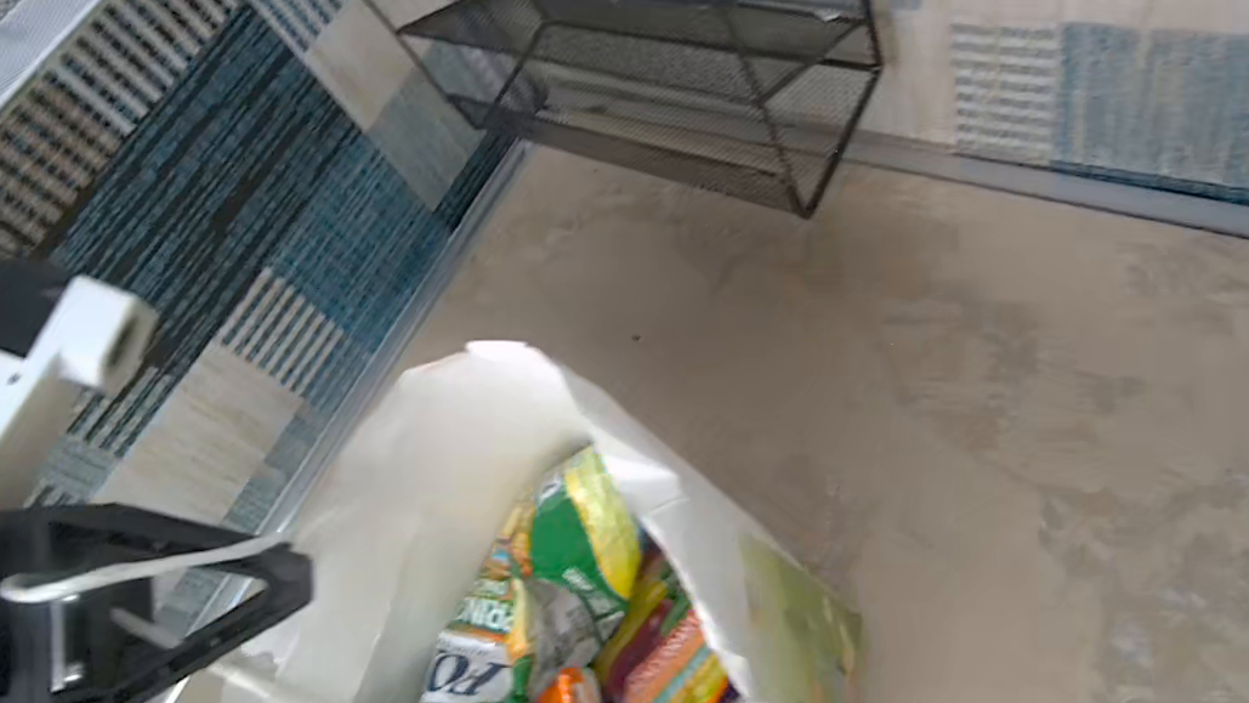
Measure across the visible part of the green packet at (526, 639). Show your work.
True size ≈ 5.2 cm
Opposite edges: (461, 601), (572, 666)
Apparent size = √((572 - 461)² + (666 - 601)²) = 129 px
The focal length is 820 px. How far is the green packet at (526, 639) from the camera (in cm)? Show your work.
Distance from the camera = focal length · true size / apparent size = 820 · 5.2 / 129 = 33.1 cm
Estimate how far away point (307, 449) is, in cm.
77.3
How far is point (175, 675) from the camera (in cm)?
25.0
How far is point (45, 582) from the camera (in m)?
0.235
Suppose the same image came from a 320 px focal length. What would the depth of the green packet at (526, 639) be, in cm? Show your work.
Distance from the camera = focal length · true size / apparent size = 320 · 5.2 / 129 = 12.9 cm
